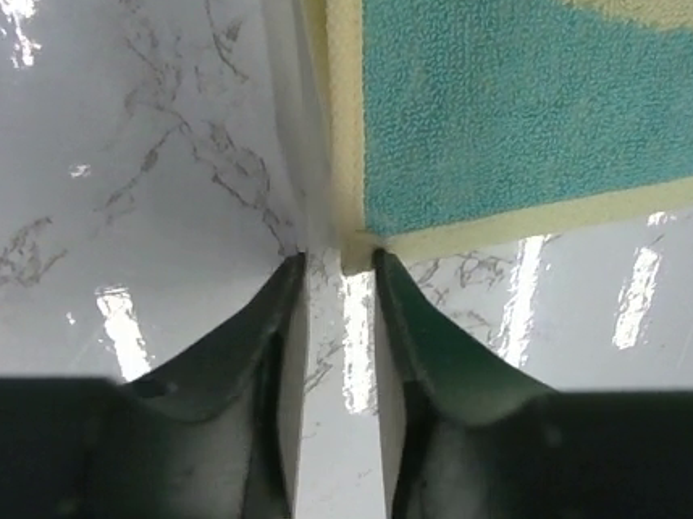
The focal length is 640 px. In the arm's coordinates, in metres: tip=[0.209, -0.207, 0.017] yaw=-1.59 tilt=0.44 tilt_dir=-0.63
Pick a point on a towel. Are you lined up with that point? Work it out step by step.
Towel: pixel (582, 20)
Going straight down, the gripper lands at: (334, 262)
Gap right in the picture ≈ 0.054 m
Gap up in the picture ≈ 0.055 m
Picture right, in the arm's axes = (cos(yaw), sin(yaw)) = (cos(-1.59), sin(-1.59)) = (-0.019, -1.000)
Picture up, in the arm's axes = (-sin(yaw), cos(yaw)) = (1.000, -0.019)
Move = gap right × picture right + gap up × picture up = 0.054 × (-0.019, -1.000) + 0.055 × (1.000, -0.019) = (0.054, -0.055) m
New position = tip + move = (0.209, -0.207) + (0.054, -0.055) = (0.263, -0.262) m
Length of the move = √(0.054² + (-0.055)²) = 0.077 m
Lined up (within 0.02 m)? 0.077 ≥ 0.02, so no
